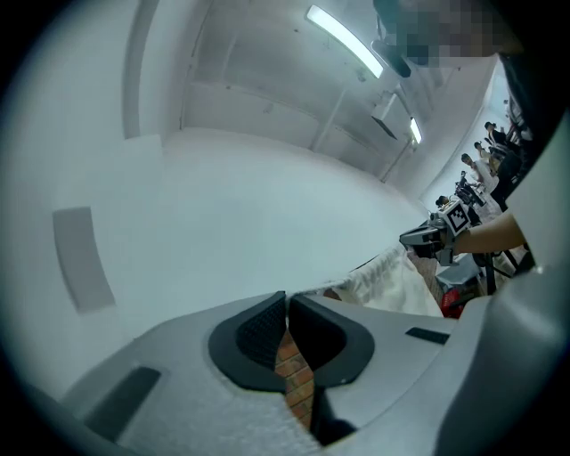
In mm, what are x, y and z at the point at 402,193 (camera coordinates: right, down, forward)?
(3332, -894, 3059)

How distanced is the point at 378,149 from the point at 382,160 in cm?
40.6

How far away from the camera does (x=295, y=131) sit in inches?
61.47

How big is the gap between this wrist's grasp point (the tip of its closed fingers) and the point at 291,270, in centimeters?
36.8

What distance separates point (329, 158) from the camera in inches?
77.88

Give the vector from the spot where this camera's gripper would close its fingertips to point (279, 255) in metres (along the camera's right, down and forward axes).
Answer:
(-0.028, 0.057, 0.375)

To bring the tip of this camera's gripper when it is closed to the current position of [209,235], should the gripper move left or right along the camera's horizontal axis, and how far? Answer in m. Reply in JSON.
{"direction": "left", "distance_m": 0.267}

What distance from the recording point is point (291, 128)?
1521 mm

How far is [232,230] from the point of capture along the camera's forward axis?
479 millimetres

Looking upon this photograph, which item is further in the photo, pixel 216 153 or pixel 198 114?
pixel 198 114

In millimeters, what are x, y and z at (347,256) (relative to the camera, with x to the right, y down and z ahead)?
(308, 156, 614)

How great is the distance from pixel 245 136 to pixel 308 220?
125.8 centimetres

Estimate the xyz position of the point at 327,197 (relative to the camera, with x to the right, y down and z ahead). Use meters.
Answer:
(0.316, -0.208, 0.963)

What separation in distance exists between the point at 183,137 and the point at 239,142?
0.504 metres

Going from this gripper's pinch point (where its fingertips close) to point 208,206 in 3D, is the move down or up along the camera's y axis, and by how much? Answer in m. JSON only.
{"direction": "up", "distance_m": 0.132}

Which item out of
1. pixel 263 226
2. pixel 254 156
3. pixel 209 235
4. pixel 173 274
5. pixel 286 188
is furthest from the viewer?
pixel 254 156

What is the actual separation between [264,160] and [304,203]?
52.7cm

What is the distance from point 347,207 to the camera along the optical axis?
975mm

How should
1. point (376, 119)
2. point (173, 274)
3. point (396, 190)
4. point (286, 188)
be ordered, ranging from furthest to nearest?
point (396, 190) → point (376, 119) → point (286, 188) → point (173, 274)

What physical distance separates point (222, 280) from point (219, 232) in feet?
0.576

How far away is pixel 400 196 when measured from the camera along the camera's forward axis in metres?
2.667

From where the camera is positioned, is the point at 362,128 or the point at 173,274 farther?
the point at 362,128

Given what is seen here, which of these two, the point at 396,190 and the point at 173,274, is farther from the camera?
the point at 396,190

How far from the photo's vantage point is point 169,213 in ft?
1.357

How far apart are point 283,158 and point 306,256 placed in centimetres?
100.1

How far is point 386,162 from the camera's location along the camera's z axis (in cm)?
260.2

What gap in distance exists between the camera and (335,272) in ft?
1.716
